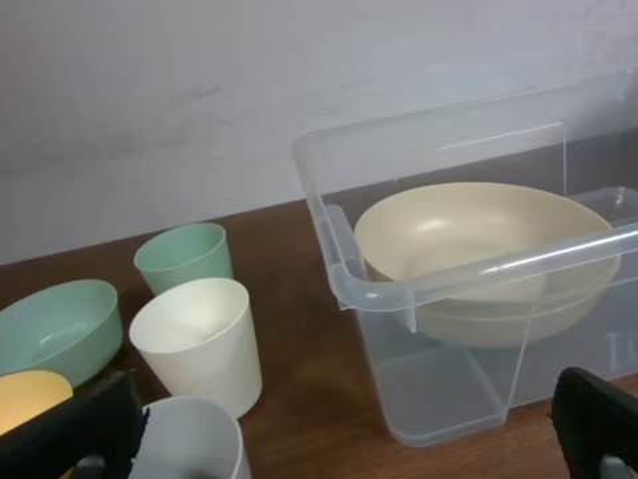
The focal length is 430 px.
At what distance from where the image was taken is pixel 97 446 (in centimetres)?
8.3

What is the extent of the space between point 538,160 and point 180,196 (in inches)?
18.06

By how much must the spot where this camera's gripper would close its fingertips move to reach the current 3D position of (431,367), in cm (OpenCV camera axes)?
(5.4, 3.5, 13.1)

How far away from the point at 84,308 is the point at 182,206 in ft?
0.701

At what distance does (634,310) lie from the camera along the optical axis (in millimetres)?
233

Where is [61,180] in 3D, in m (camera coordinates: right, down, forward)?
(-0.331, -0.076, 0.580)

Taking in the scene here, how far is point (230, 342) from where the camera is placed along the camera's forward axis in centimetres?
27.0

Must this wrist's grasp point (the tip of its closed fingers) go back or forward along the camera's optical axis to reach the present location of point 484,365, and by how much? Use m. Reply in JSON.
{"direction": "forward", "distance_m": 0.138}

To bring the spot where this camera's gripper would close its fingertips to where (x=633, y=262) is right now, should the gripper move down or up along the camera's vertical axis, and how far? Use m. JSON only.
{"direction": "up", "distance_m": 0.022}

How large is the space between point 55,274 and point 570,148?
0.637 metres

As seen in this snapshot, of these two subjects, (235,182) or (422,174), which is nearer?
(422,174)

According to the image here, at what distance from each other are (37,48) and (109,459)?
0.569 m

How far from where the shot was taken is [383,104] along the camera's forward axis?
0.586 m

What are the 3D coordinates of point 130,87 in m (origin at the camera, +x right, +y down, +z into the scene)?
(-0.226, -0.184, 0.538)

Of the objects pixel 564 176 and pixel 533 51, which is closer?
pixel 564 176

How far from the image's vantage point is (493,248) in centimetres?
39.4

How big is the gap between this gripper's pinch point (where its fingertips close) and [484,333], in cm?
14.4

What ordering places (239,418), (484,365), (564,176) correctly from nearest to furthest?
(484,365) < (239,418) < (564,176)

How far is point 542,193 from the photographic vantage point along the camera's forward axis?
15.32 inches

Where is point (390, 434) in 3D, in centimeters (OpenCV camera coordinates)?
(4.7, 12.7, 27.7)

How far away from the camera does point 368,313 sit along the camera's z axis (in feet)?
0.656

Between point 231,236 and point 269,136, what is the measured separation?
0.468ft

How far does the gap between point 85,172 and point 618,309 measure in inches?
23.56

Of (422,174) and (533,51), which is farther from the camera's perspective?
(533,51)

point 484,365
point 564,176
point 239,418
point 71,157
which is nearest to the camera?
point 484,365

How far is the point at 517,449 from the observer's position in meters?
0.251

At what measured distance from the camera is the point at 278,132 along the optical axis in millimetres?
585
